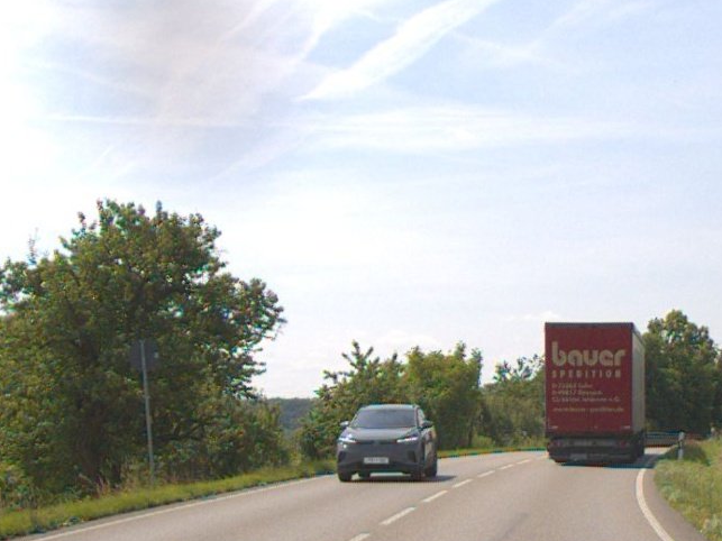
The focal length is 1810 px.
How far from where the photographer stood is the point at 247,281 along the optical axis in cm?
4823

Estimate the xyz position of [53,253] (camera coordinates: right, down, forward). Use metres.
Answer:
(-7.98, -0.40, 48.28)

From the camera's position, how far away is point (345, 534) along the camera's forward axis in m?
21.8

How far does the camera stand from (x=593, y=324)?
51.1 meters

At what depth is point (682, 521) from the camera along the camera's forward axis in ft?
80.6

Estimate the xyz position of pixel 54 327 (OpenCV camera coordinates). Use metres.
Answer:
(-7.76, 1.41, 46.88)

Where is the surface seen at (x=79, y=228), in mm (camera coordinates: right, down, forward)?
(-7526, -1040, 49646)

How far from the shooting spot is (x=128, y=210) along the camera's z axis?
1850 inches

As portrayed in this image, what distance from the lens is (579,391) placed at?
5095 cm

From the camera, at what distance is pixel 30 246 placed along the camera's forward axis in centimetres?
4752

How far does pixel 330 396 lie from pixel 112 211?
96.3ft

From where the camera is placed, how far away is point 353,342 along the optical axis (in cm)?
7380

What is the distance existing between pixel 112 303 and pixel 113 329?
9.00ft

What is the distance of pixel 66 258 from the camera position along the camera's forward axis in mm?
46541
